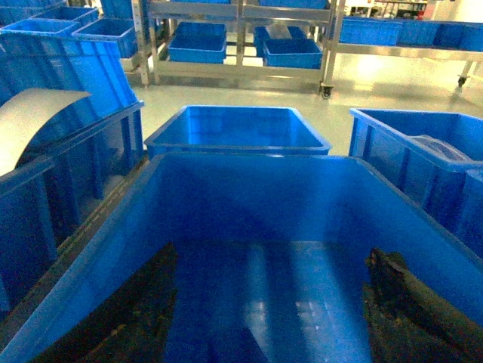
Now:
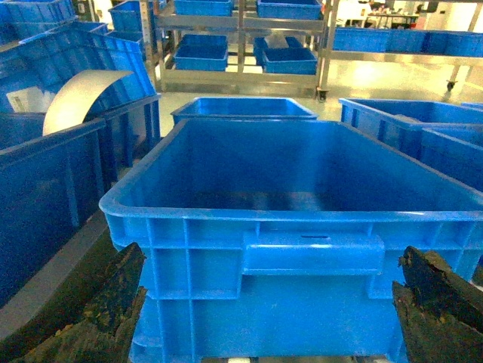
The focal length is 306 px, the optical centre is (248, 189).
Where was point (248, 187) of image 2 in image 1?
[241, 235]
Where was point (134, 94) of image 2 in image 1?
[106, 109]
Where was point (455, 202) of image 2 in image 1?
out of view
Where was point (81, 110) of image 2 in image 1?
[12, 152]
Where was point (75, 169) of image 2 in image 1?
[1, 236]
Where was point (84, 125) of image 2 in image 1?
[18, 172]
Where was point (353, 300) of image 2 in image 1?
out of view
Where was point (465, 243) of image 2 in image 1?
out of view
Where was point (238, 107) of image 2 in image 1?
[234, 117]
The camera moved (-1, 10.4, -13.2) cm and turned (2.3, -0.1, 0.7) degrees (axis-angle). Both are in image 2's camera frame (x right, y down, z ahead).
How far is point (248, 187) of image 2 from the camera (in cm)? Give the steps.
In image 1: (241, 235)
Lens distortion: small
Without the rotation = (241, 235) rotated by (-2.3, 0.1, -0.7) degrees = (242, 248)
Parallax in y = 248 - 187 = 61 px
Pixels from centre = 248 - 189 = 59 px
Depth = (focal length * move down - pixels from centre * move ahead) / parallax = (306 * 10.4 - 59 * (-13.2)) / 61 = (3182.4 - (-778.8)) / 61 = 3961.2 / 61 = 64.9 cm
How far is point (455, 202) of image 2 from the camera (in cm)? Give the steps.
In image 1: out of view, so can't triangulate
Depth ≈ 28.3 cm
